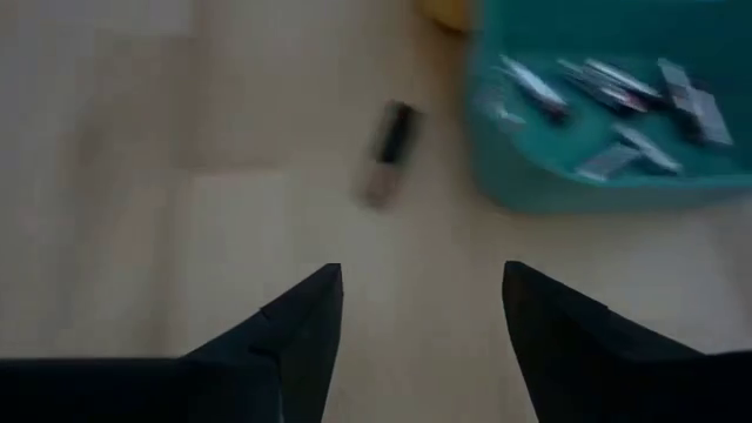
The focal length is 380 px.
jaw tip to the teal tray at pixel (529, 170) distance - 0.057 m
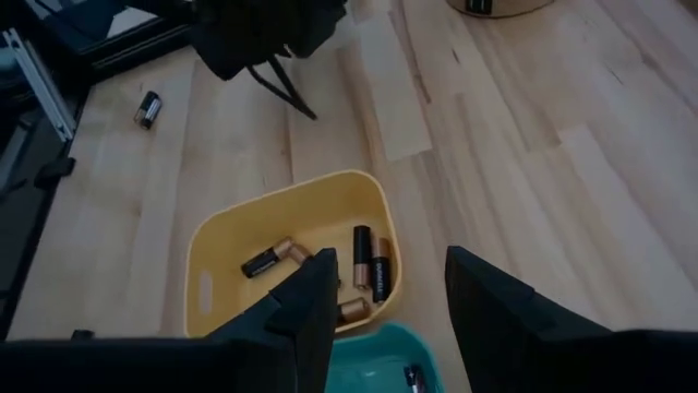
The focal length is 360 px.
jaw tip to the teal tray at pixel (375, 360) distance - 0.163 m
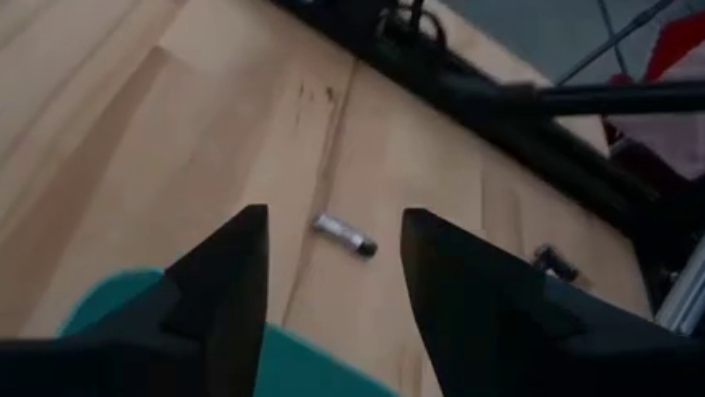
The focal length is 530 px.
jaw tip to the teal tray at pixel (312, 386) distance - 0.153 m
